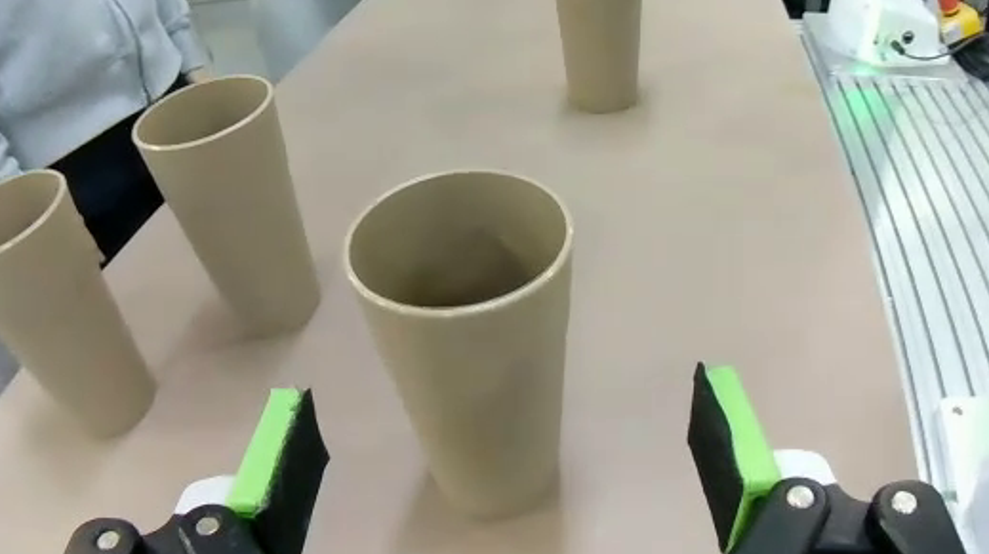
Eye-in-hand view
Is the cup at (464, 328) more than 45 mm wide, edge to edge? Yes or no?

yes

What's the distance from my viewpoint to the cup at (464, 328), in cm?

~22.9 cm

